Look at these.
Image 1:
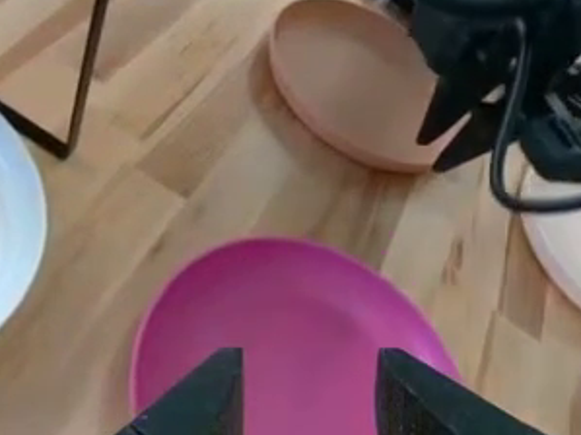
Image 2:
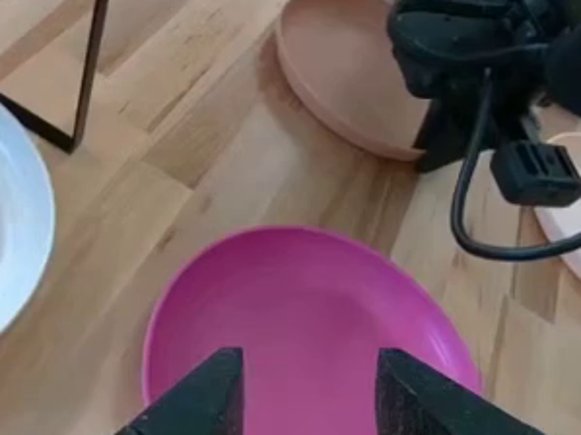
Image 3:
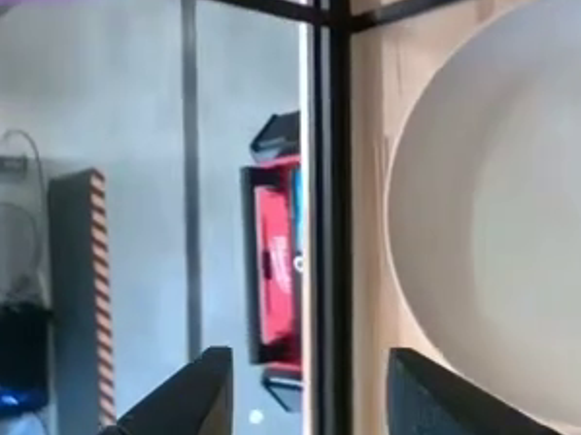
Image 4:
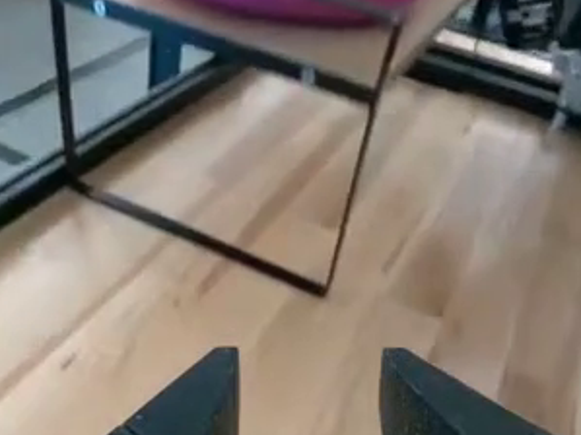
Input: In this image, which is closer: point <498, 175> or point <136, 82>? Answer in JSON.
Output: {"value": "point <498, 175>"}
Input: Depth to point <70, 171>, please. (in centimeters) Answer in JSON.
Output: {"value_cm": 44.9}
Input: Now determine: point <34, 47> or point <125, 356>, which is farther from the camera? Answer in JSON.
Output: {"value": "point <34, 47>"}
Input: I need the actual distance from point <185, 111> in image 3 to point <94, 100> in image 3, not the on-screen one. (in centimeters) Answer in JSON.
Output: {"value_cm": 61.6}
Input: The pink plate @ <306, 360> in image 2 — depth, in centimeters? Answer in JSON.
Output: {"value_cm": 35.1}
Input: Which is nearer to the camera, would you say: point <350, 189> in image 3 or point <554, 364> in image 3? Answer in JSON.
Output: {"value": "point <554, 364> in image 3"}
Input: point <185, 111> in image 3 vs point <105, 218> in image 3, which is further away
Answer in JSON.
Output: {"value": "point <105, 218> in image 3"}
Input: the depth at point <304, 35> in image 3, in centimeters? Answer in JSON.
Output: {"value_cm": 41.9}
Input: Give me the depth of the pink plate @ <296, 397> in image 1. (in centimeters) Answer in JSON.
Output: {"value_cm": 34.2}
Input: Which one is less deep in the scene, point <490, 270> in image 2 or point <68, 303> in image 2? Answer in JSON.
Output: {"value": "point <68, 303> in image 2"}
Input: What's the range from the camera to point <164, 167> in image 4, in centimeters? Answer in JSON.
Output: {"value_cm": 49.4}
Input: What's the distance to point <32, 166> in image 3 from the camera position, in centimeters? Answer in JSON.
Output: {"value_cm": 284.5}
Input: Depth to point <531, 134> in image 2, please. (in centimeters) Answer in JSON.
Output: {"value_cm": 40.4}
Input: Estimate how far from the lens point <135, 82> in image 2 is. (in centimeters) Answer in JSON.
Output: {"value_cm": 42.8}
